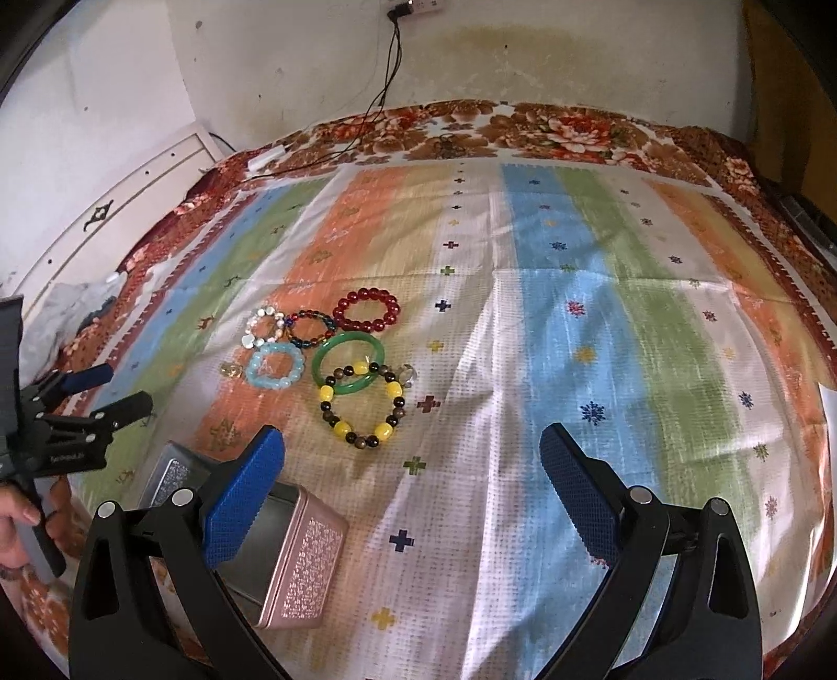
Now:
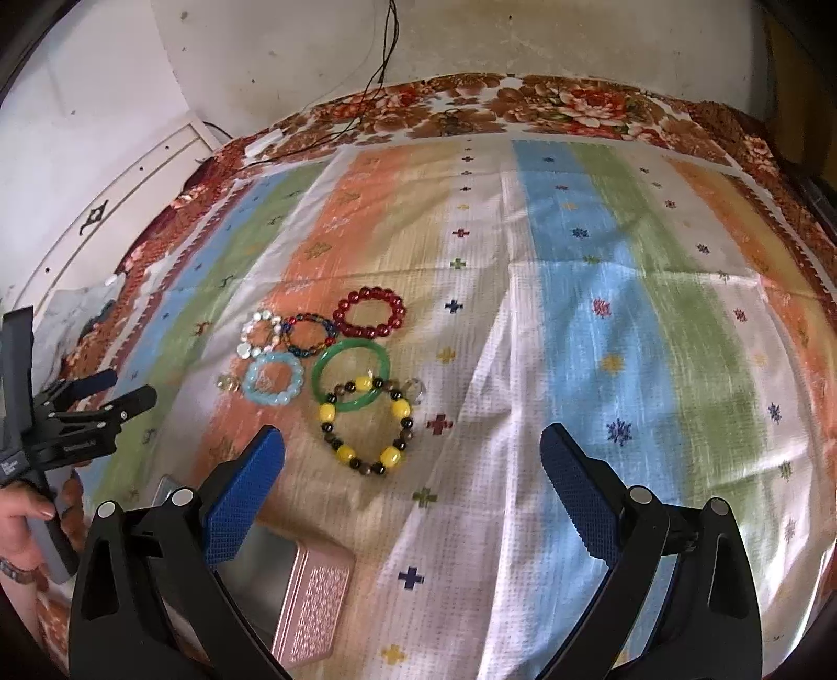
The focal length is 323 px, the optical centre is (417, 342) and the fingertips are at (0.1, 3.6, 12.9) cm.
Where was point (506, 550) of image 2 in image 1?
[491, 513]
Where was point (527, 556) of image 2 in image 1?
[511, 519]
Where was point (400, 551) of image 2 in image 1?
[392, 515]
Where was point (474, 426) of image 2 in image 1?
[460, 405]
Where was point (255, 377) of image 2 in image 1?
[258, 365]
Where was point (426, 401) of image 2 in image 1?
[416, 384]
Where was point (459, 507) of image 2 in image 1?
[446, 473]
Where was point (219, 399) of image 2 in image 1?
[222, 384]
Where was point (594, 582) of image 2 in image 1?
[577, 549]
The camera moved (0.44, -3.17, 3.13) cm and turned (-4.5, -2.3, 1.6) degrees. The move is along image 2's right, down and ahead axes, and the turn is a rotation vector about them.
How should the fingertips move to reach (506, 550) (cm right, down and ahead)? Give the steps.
Same point in image 1: (491, 513)
Lens distortion: too large to triangulate
Depth ≈ 16.5 cm
Right of the camera ≈ 5.6 cm
Down from the camera ≈ 13.0 cm
From the fingertips = (right, down, depth) - fingertips = (5.6, 13.0, 16.5) - (0.1, 3.6, 12.9) = (5.5, 9.4, 3.6) cm
Would closing now pinch that exact spot? no
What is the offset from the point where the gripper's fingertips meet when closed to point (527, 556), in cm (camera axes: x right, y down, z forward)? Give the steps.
Same point in image 1: (511, 519)
Lens distortion: too large to triangulate
Depth ≈ 16.1 cm
Right of the camera ≈ 6.9 cm
Down from the camera ≈ 13.4 cm
From the fingertips = (right, down, depth) - fingertips = (6.9, 13.4, 16.1) - (0.1, 3.6, 12.9) = (6.8, 9.8, 3.2) cm
Would closing now pinch that exact spot? no
